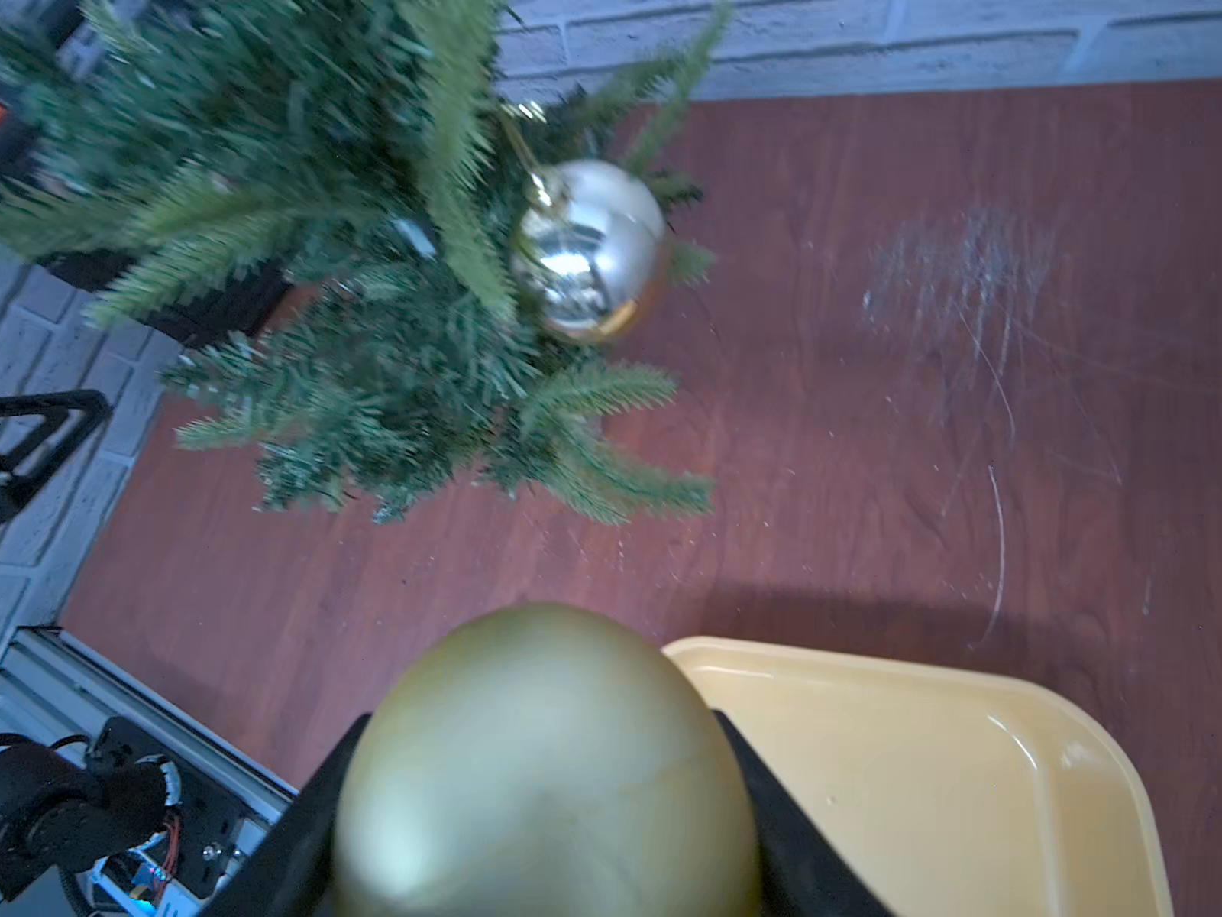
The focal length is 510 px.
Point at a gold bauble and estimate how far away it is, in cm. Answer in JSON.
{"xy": [546, 791], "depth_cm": 6.4}
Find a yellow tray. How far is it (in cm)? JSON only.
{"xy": [963, 785], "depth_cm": 30.5}
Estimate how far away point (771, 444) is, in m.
0.397
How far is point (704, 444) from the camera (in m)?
0.413
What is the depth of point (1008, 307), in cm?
37.2
